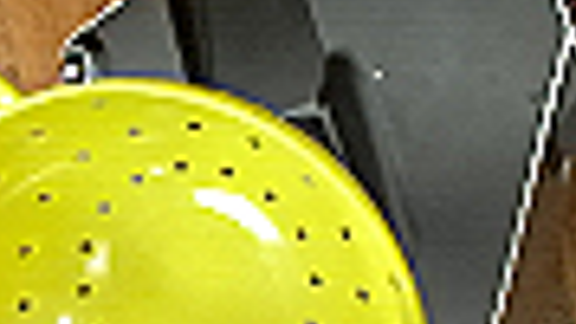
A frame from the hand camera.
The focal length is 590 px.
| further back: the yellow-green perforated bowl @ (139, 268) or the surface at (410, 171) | The surface at (410, 171). |
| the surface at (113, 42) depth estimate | 76 centimeters. |
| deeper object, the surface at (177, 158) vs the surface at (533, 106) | The surface at (533, 106). |
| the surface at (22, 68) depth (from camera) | 131 centimeters. |
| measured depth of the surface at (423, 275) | 54 centimeters. |
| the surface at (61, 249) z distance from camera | 16 centimeters. |
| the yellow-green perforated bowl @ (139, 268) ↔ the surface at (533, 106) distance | 40 centimeters. |
